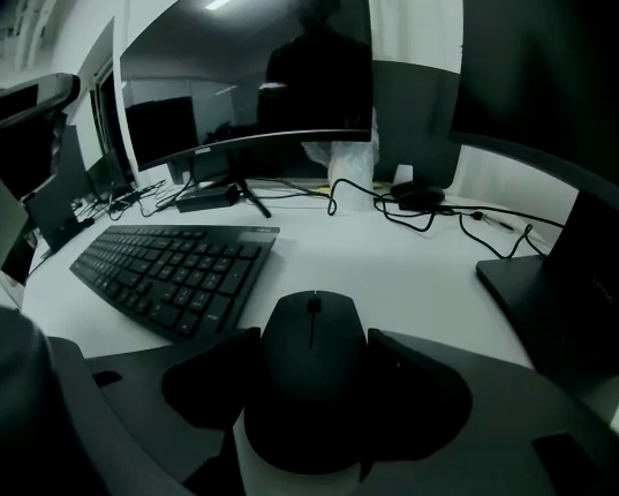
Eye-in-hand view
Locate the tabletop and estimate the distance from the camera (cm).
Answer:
(395, 265), 16.6 centimeters
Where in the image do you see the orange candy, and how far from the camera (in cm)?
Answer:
Orange candy not found
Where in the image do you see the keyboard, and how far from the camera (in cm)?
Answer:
(171, 270), 14.1 centimeters
